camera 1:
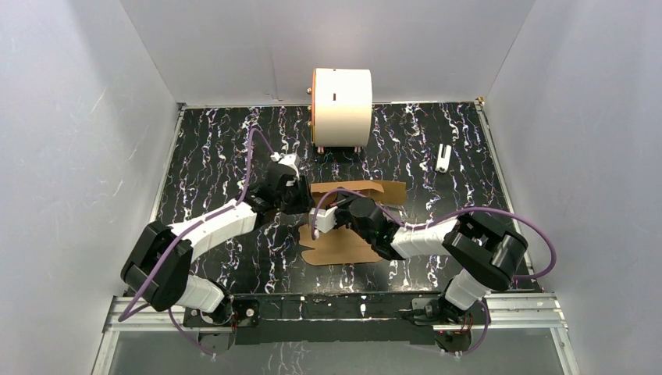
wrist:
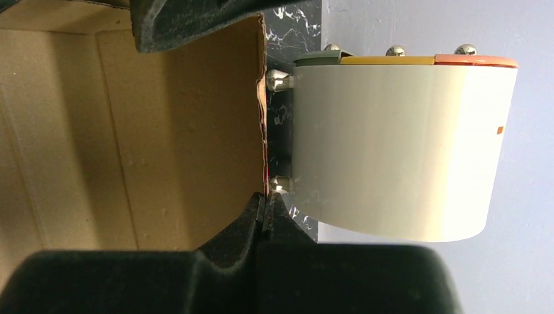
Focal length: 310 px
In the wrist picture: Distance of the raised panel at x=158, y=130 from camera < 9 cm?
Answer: No
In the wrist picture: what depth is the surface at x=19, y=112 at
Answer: Approximately 13.4 cm.
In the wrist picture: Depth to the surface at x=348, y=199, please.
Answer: The camera is 30.7 cm from the surface at x=348, y=199.
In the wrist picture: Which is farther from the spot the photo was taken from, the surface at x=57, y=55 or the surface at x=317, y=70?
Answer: The surface at x=317, y=70 is farther.
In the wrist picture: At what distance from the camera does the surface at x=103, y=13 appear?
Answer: Depth: 13.9 cm.
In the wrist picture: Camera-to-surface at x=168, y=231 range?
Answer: Around 20.0 cm.
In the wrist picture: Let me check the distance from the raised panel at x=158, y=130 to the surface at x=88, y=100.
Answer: Looks like 3.9 cm.
